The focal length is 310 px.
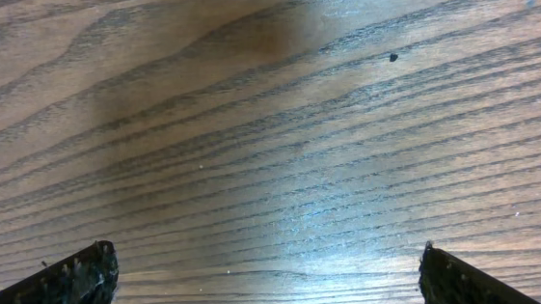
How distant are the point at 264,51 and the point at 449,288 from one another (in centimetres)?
9.3

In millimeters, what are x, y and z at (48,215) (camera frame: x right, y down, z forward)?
(-104, 30, 147)

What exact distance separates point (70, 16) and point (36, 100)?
3.8cm

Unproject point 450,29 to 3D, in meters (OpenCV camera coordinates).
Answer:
(0.064, -0.043, 0.109)

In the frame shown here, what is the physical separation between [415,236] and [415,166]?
3.7 centimetres

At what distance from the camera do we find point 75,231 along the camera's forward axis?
150 mm

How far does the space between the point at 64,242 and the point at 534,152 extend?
0.707 ft

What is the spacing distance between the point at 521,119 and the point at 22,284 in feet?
0.542

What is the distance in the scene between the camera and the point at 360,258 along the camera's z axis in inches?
5.90

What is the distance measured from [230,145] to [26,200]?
0.330 ft

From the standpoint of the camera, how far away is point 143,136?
130mm

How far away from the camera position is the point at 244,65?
0.384ft

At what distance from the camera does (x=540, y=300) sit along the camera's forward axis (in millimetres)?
157

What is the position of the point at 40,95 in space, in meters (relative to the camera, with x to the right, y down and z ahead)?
(-0.092, -0.023, 0.125)

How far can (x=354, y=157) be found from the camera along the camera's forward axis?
130 millimetres

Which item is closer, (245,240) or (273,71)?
(273,71)

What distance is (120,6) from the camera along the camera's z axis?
4.36 inches

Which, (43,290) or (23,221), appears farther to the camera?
(23,221)

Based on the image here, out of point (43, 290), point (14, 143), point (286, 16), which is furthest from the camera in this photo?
point (14, 143)

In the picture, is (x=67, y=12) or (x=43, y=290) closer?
(x=43, y=290)

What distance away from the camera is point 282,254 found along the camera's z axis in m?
0.151

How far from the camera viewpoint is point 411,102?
0.120m

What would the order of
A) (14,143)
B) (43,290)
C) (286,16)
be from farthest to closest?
1. (14,143)
2. (286,16)
3. (43,290)
